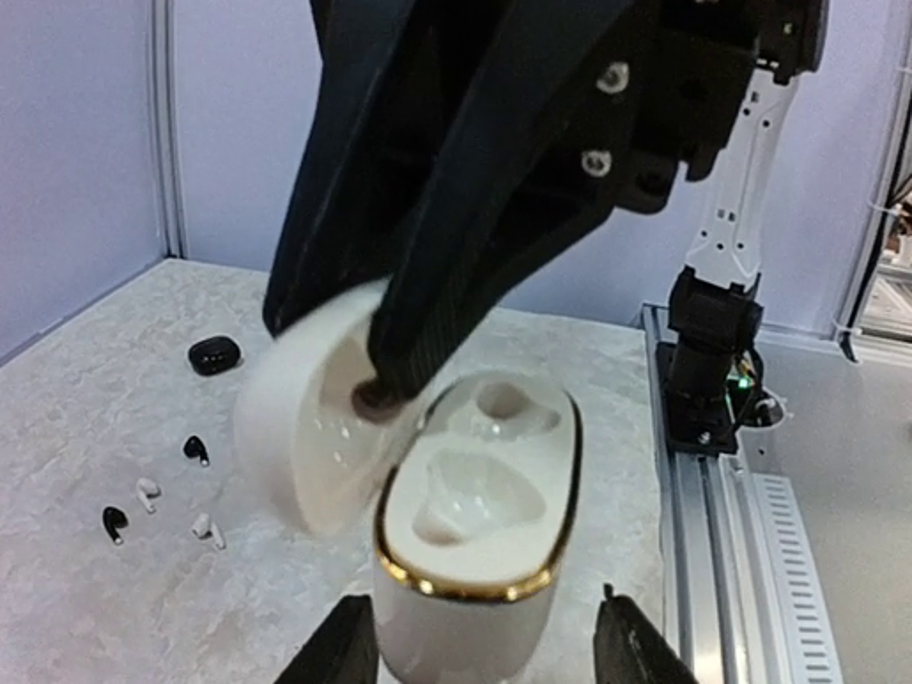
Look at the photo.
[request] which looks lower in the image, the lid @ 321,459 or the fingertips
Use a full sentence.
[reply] In the image, the fingertips appear lower than the lid @ 321,459.
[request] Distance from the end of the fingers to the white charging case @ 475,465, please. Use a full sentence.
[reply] Measured from the fingertips, the white charging case @ 475,465 is 3.7 centimetres away.
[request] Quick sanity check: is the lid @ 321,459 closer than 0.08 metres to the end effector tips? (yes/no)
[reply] Yes.
